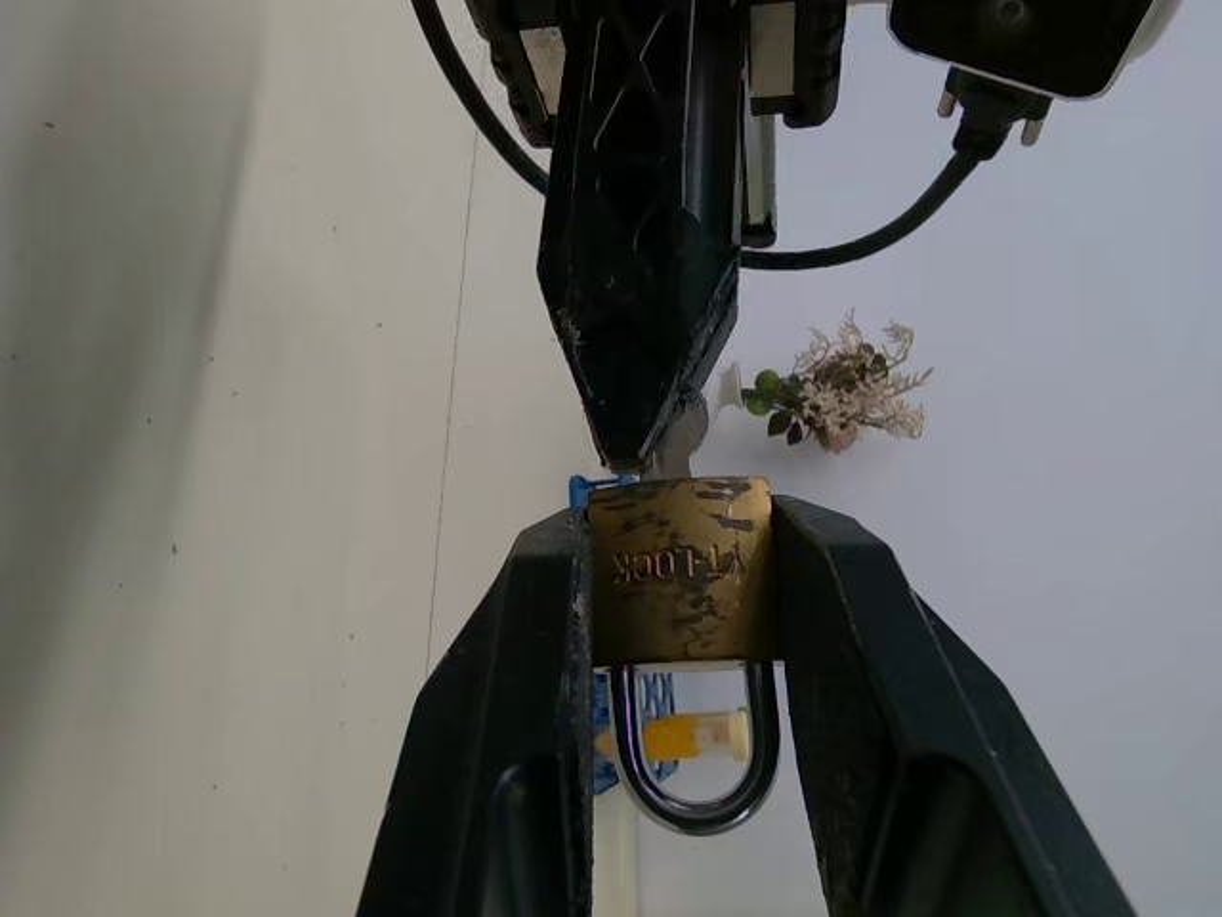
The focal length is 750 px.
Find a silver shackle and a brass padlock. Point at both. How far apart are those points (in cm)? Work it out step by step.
Silver shackle: pixel (703, 818), depth: about 9.7 cm
Brass padlock: pixel (678, 570), depth: about 9.1 cm
Gap in the image plane: about 3.4 cm
Depth gap = 9.7 - 9.1 = 0.6 cm
Straight-line distance = sqrt(gap in the image plane^2 + depth gap^2) = sqrt(3.4^2 + 0.6^2) = 3.5 cm
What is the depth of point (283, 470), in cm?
25.9
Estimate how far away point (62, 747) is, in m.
0.17
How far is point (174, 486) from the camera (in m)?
0.21
